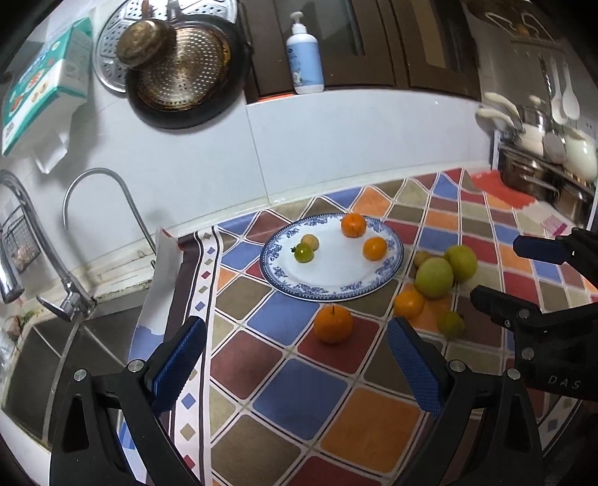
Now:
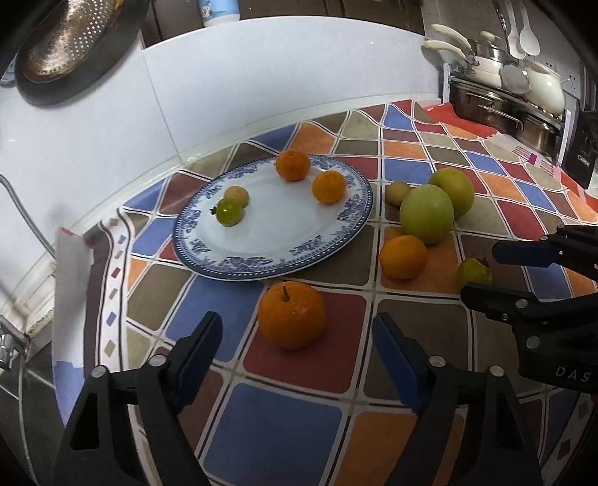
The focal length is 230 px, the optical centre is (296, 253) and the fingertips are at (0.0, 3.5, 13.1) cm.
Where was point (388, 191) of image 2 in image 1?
[415, 256]
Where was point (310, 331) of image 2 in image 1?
[341, 335]
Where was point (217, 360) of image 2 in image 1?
[280, 344]
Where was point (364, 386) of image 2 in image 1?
[364, 373]
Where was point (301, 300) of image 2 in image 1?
[341, 316]
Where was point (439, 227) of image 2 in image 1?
[439, 288]
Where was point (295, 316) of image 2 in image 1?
[335, 324]
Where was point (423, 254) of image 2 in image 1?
[421, 305]
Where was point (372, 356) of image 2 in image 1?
[373, 358]
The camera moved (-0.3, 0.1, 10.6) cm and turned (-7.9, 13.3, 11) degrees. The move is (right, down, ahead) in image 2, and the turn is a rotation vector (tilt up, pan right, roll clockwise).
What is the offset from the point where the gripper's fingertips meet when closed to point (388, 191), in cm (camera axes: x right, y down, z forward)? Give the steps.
Match in image 1: (415, 256)
Lens distortion: too large to triangulate
Estimated depth ≈ 21.3 cm
Right of the camera ≈ 9.3 cm
Down from the camera ≈ -6.3 cm
From the fingertips = (right, down, depth) - fingertips = (9.3, -6.3, 21.3) - (0.0, 3.5, 13.1) = (9.3, -9.8, 8.2) cm
Between the fingers? no
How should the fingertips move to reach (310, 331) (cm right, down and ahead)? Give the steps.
Match in image 1: (341, 335)
Lens distortion: too large to triangulate
Estimated depth ≈ 12.3 cm
Right of the camera = (x - centre x) × depth / focal length = (310 - 296) × 12.3 / 230 = 0.7 cm
Down from the camera = (y - centre y) × depth / focal length = (331 - 253) × 12.3 / 230 = 4.2 cm
From the fingertips = (right, down, depth) - fingertips = (0.7, 4.2, 12.3) - (0.0, 3.5, 13.1) = (0.7, 0.7, -0.8) cm
Between the fingers? yes
